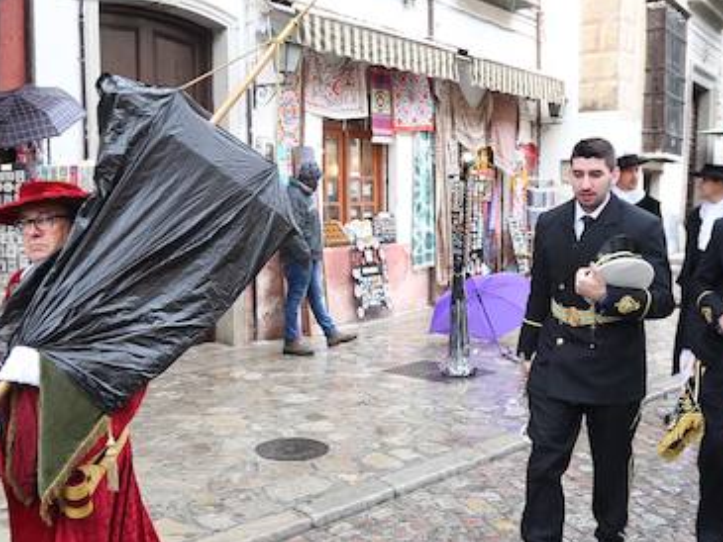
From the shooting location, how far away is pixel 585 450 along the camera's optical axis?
6320 mm

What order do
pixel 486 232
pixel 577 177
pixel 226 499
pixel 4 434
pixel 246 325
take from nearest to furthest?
pixel 4 434
pixel 577 177
pixel 226 499
pixel 246 325
pixel 486 232

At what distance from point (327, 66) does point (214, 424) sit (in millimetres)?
5860

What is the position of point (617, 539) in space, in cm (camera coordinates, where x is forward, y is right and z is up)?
(424, 120, -129)

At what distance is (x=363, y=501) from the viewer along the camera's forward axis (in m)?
5.02

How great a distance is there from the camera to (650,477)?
228 inches

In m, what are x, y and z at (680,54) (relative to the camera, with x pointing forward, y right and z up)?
(17.86, 6.17, 4.26)

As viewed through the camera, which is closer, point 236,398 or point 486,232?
point 236,398

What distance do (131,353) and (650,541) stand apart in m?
3.27

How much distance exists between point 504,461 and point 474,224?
23.5 feet

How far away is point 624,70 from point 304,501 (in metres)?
13.2

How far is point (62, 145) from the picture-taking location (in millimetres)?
7694

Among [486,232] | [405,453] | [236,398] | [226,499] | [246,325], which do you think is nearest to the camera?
[226,499]

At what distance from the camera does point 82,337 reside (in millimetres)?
2612

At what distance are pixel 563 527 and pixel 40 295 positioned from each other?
9.57ft

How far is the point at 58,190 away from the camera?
291 centimetres

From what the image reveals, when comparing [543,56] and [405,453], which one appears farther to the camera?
[543,56]

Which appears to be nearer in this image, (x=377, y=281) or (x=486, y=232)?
(x=377, y=281)

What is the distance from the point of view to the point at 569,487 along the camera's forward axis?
5.51 metres

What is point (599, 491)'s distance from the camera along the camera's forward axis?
426cm

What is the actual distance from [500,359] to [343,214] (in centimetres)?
342

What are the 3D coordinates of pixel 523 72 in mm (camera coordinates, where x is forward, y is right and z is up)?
(14379, 2561, 3227)

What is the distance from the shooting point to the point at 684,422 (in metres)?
4.53
